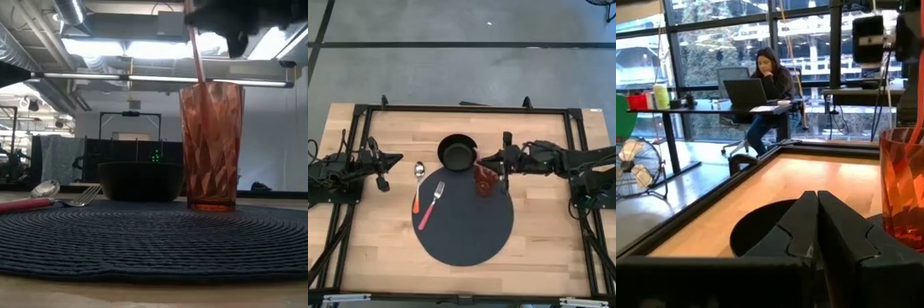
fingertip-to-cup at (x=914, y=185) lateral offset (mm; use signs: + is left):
-140
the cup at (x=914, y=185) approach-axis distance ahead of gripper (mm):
206
